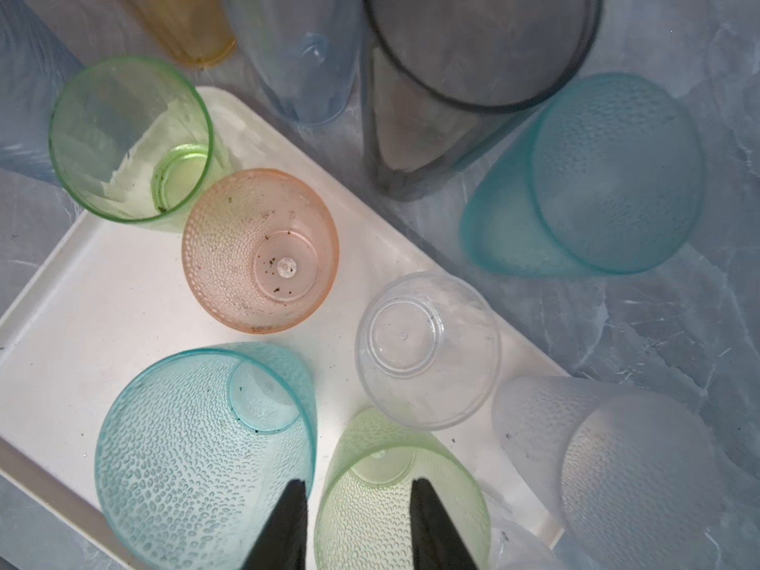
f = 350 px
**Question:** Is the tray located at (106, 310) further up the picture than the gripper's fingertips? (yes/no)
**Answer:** Yes.

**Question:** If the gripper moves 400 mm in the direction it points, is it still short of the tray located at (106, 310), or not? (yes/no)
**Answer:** no

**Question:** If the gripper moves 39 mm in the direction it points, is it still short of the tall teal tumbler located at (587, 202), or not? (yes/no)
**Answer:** yes

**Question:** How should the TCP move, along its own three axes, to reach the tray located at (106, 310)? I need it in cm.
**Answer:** It's 17.2 cm left, 2.5 cm down and 14.7 cm forward.

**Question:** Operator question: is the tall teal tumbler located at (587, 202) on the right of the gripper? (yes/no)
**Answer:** yes

